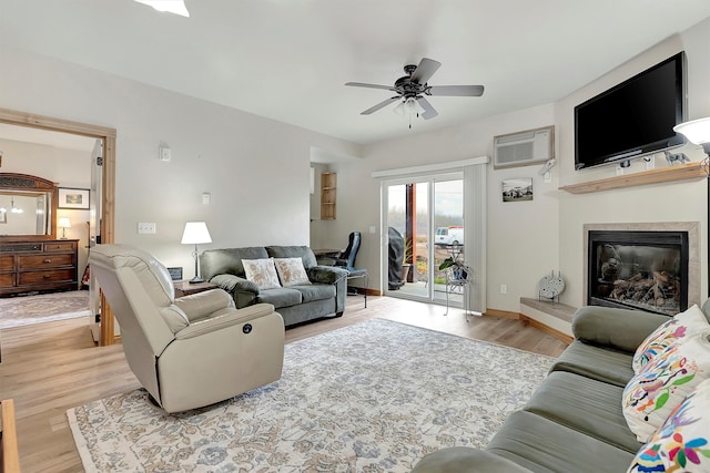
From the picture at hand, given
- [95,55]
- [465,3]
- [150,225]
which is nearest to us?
[465,3]

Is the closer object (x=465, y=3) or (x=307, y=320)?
(x=465, y=3)

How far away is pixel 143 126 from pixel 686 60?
4.90 meters

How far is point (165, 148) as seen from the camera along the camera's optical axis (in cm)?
370

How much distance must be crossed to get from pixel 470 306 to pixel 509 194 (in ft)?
5.36

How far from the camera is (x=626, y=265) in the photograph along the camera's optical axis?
3229 millimetres

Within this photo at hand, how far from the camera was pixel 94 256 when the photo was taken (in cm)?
201

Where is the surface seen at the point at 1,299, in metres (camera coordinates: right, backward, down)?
(-5.52, -5.22, 0.99)

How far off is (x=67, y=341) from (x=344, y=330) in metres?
2.82

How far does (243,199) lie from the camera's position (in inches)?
176

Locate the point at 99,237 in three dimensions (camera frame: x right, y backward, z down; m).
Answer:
(-2.56, -3.35, 0.01)

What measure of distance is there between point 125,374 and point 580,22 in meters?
4.40

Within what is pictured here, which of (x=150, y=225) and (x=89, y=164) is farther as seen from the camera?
(x=89, y=164)

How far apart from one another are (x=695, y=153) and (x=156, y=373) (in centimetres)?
402

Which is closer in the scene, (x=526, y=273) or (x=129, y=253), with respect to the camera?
(x=129, y=253)

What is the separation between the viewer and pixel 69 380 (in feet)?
8.30

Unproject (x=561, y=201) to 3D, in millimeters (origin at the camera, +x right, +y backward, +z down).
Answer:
(2488, -4020, -427)

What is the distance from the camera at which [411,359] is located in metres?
2.94

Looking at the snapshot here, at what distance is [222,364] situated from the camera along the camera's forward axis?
6.64 feet

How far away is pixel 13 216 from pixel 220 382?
658 centimetres

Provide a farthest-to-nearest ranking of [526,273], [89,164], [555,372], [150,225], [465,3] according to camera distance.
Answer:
[89,164]
[526,273]
[150,225]
[465,3]
[555,372]

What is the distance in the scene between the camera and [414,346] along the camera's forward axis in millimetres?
3277

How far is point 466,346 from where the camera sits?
10.8ft
